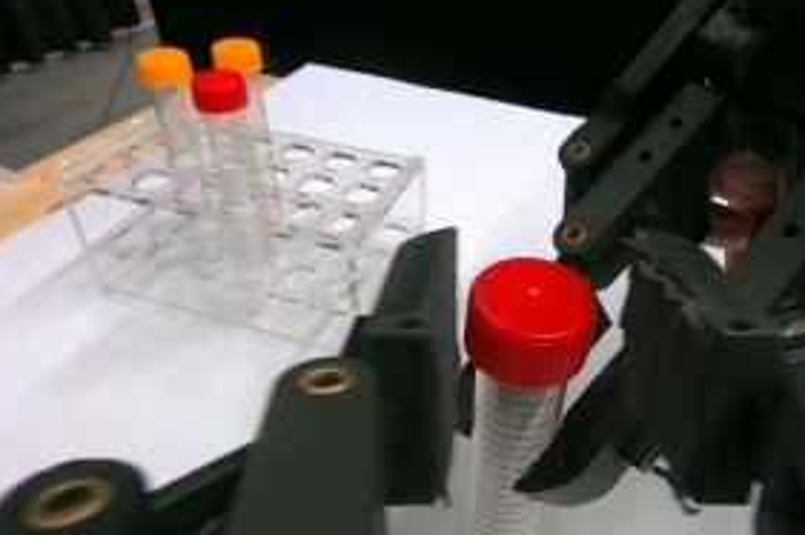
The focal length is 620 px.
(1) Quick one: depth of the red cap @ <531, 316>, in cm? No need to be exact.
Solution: It's about 10 cm away.
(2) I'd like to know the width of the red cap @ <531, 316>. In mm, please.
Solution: Somewhere near 19 mm.
